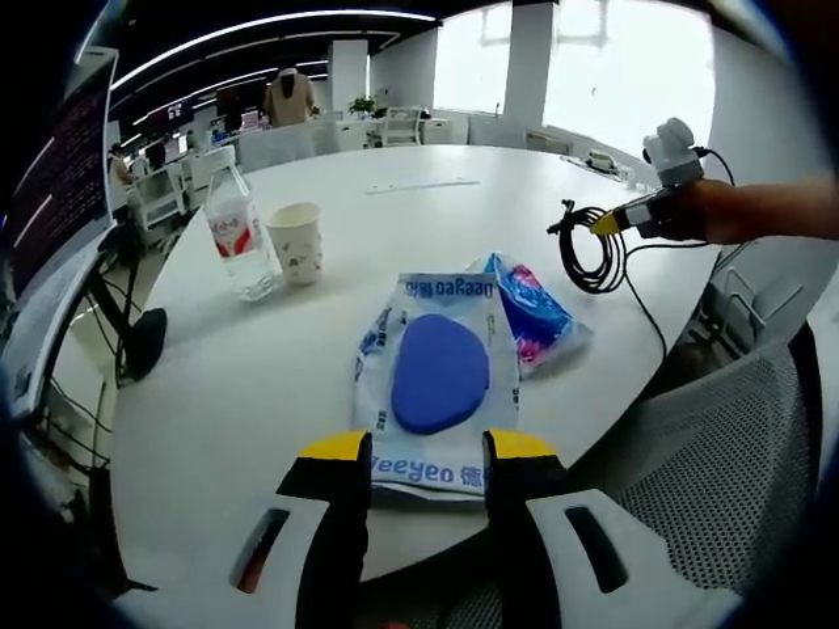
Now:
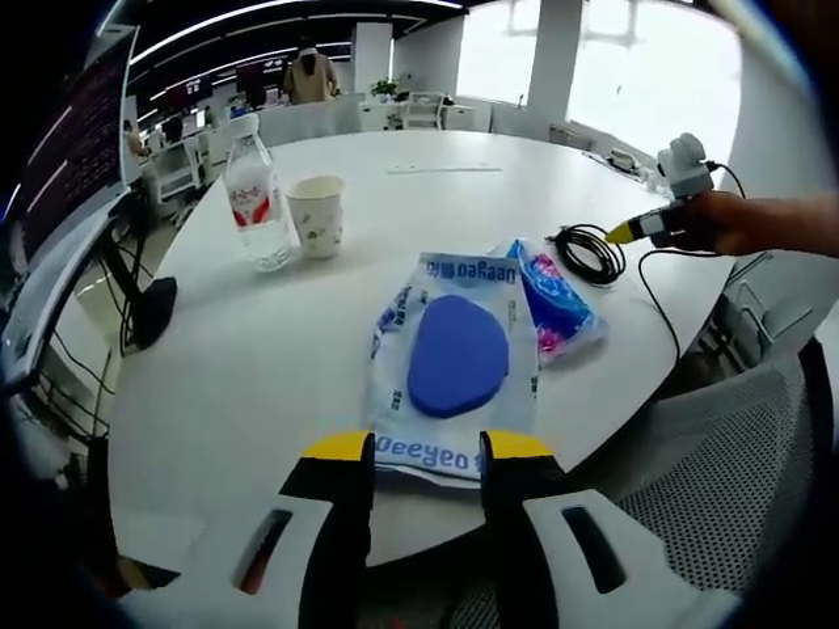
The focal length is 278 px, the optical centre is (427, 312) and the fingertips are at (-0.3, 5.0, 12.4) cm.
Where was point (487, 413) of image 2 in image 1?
[469, 427]
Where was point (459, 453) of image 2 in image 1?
[444, 468]
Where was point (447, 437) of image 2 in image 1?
[432, 452]
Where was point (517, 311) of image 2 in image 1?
[495, 324]
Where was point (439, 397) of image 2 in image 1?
[423, 414]
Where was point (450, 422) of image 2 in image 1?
[434, 438]
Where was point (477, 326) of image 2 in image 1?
[457, 342]
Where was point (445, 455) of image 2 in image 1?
[430, 470]
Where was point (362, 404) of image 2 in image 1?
[348, 425]
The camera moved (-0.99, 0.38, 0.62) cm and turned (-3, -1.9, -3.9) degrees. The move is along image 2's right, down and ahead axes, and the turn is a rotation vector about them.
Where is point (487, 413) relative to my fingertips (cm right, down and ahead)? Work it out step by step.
In image 1: (469, 427)
Lens distortion: small
Corrected for the turn = (469, 427) rotated by (3, 1.9, 3.9) degrees = (470, 414)
Parallax in x = 470 - 487 = -17 px
Pixels from centre = 470 - 427 = 43 px
Depth = (focal length * move right - pixels from centre * move ahead) / parallax = (278 * (-0.99) - 43 * 0.62) / (-17) = (-275.22 - 26.66) / (-17) = -301.88 / (-17) = 17.8 cm
Right of the camera ~ 4.0 cm
Down from the camera ~ 6.9 cm
Offset = (right, down, depth) - fingertips = (4.0, 6.9, 17.8) - (-0.3, 5.0, 12.4) = (4.3, 1.9, 5.4) cm
Is that point where the fingertips would close? no
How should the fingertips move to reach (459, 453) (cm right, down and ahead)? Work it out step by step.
In image 1: (444, 468)
Lens distortion: too large to triangulate
Estimated depth ~ 15.0 cm
Right of the camera ~ 1.9 cm
Down from the camera ~ 8.4 cm
Offset = (right, down, depth) - fingertips = (1.9, 8.4, 15.0) - (-0.3, 5.0, 12.4) = (2.2, 3.4, 2.6) cm
Is that point where the fingertips would close? no
